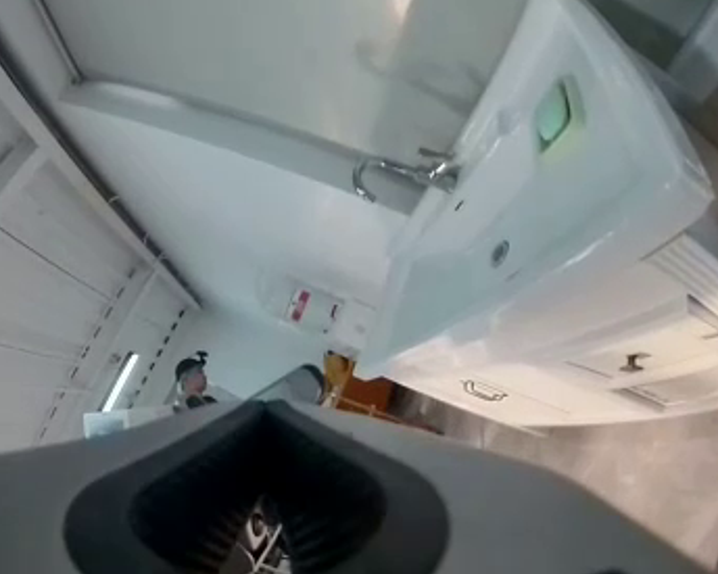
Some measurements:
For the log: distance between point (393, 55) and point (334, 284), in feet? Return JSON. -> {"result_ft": 4.5}
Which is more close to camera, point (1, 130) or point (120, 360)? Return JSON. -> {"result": "point (1, 130)"}
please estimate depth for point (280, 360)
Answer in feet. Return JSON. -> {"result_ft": 14.3}
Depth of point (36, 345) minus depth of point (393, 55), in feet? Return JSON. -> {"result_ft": 3.3}
